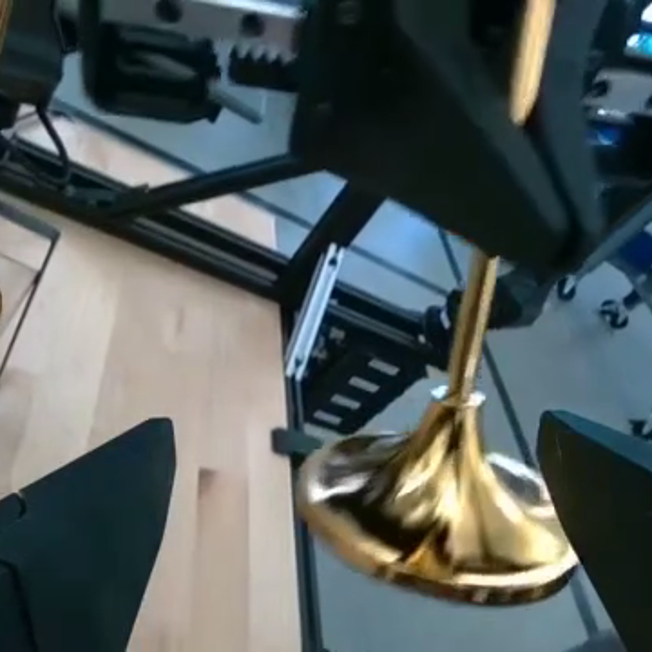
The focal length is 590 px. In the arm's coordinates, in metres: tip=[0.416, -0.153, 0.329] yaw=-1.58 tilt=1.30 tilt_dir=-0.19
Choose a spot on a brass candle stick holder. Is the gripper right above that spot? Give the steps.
Brass candle stick holder: pixel (448, 498)
Where the gripper would land: below the picture
Gap right in the picture: about 0.027 m
Gap up in the picture: about -0.002 m
Picture right, in the arm's axes = (cos(yaw), sin(yaw)) = (cos(-1.58), sin(-1.58)) = (-0.009, -1.000)
Picture up, in the arm's axes = (-sin(yaw), cos(yaw)) = (1.000, -0.009)
Move = gap right * picture right + gap up * picture up = 0.027 * (-0.009, -1.000) + (-0.002) * (1.000, -0.009) = (-0.002, -0.027) m
Goal = tip + move = (0.416, -0.153) + (-0.002, -0.027) = (0.414, -0.180) m
Distance to move = sqrt((-0.002)^2 + (-0.027)^2) = 0.027 m
Lined up (within 0.02 m)? 0.027 >= 0.02, so no
